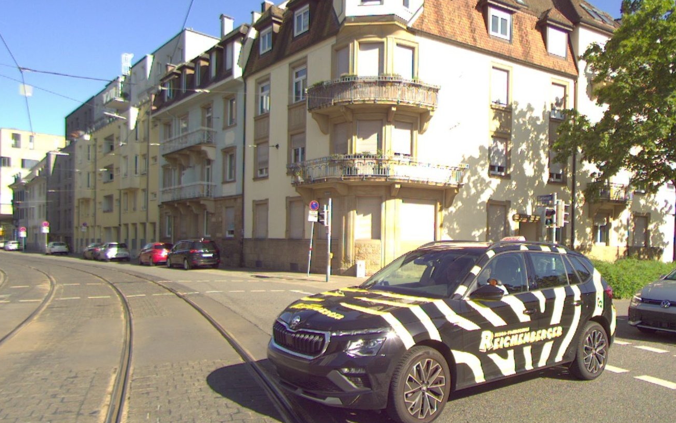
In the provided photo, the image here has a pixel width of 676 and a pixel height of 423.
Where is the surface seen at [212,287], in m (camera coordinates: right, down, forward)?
(-3.62, 2.17, 15.45)

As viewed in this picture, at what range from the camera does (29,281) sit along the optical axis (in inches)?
681

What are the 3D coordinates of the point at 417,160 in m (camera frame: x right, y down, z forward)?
(3.78, -2.32, 24.07)

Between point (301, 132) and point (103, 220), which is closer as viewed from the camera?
point (301, 132)

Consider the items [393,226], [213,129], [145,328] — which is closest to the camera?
[145,328]

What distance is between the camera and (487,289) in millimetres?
4505

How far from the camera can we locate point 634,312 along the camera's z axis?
8.38m

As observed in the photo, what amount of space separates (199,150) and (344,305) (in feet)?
111

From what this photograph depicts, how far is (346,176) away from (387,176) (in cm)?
186

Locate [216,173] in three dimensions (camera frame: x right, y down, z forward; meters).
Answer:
(-7.77, -2.34, 34.75)

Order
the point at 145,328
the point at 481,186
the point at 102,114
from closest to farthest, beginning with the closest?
the point at 145,328 → the point at 481,186 → the point at 102,114

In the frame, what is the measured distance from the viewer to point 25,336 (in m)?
7.91

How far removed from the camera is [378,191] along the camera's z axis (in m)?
23.7

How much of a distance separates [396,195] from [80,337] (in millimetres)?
17336

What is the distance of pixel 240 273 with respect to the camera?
897 inches

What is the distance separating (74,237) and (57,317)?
6195 cm

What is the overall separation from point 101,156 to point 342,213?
40535 millimetres

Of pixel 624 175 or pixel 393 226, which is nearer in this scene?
pixel 393 226

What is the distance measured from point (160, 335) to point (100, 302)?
461cm

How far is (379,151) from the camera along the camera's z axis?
23.5m

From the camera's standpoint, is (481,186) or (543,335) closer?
(543,335)

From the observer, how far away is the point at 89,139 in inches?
2368

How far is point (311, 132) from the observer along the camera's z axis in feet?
86.1
